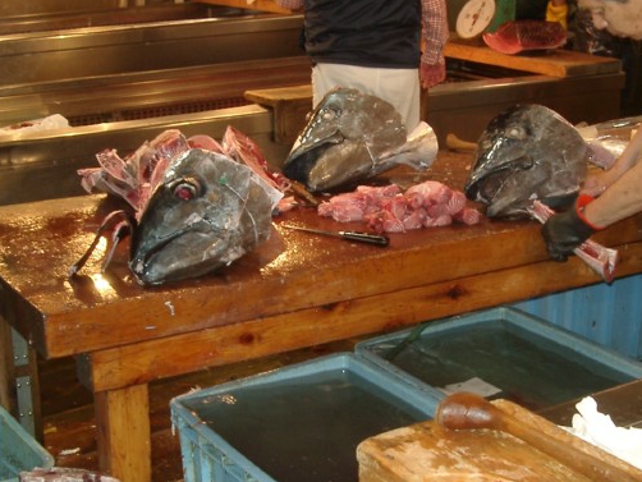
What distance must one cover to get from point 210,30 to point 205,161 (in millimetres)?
4961

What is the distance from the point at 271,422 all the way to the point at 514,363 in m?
0.87

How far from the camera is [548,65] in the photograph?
20.5 ft

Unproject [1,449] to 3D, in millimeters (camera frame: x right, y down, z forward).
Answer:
(-932, 609, 3125)

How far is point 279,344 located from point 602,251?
111 cm

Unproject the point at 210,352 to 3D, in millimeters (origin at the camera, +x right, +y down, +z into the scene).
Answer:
(-299, 301, 2894)

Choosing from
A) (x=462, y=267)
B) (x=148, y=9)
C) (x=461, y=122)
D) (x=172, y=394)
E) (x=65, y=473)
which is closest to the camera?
(x=65, y=473)

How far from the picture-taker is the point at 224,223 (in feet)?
9.44

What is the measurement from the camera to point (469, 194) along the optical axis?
3522 mm

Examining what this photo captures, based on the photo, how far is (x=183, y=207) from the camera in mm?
2860

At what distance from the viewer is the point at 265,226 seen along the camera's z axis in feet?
9.97

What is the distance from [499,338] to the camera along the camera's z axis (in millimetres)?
3610

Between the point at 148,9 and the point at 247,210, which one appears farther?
the point at 148,9

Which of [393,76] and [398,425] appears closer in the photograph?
[398,425]

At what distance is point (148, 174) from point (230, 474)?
3.74ft

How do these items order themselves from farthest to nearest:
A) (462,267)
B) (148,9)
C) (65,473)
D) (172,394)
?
(148,9), (172,394), (462,267), (65,473)

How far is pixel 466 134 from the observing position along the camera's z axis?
19.3 ft

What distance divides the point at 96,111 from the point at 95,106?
0.03 metres

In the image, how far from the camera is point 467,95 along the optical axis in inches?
227

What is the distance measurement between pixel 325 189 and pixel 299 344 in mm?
777

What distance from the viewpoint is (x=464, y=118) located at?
19.1ft

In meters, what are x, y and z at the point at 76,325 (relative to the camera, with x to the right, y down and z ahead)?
(-0.61, 0.21, 2.67)

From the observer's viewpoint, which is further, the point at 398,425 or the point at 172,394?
the point at 172,394
